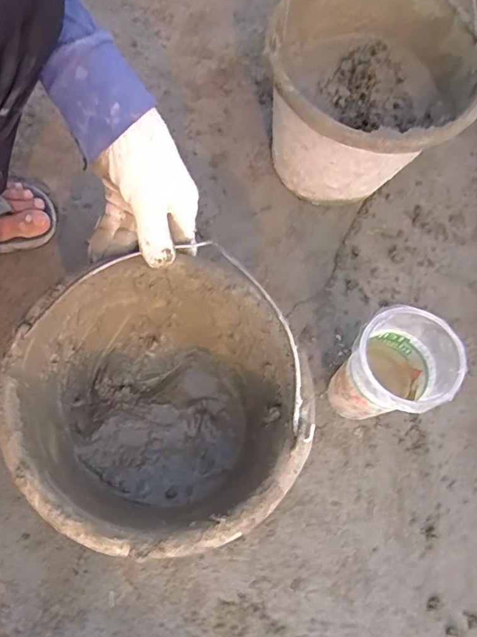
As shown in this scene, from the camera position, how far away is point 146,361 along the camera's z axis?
503 mm

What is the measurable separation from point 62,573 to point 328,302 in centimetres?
44.4

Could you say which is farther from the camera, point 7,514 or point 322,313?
point 322,313

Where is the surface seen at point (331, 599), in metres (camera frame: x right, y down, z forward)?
(0.094, 0.291, 0.484)

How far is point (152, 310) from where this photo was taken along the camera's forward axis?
1.585 feet

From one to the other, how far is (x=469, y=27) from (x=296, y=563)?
0.61m

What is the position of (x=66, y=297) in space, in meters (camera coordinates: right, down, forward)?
(-0.155, -0.018, 0.411)

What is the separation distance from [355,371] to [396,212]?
0.33 m

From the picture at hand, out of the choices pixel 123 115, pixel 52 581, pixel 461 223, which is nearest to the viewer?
pixel 123 115

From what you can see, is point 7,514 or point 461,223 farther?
point 461,223

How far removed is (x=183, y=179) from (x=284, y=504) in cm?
35.2

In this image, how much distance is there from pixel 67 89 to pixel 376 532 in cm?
51.7

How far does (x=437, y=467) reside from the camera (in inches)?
21.96

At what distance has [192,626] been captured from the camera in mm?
452

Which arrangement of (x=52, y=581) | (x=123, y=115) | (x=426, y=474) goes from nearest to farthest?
(x=123, y=115) → (x=52, y=581) → (x=426, y=474)

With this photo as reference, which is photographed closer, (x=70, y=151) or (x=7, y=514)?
(x=7, y=514)

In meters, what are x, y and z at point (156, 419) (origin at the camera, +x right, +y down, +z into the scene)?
(-0.088, 0.107, 0.483)

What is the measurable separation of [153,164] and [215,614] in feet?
1.43

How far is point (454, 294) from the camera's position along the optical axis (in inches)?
25.97

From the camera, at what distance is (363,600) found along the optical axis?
0.49 meters

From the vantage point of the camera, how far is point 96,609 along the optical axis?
443mm

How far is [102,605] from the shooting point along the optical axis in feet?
1.46

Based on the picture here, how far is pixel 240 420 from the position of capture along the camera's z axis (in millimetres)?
494
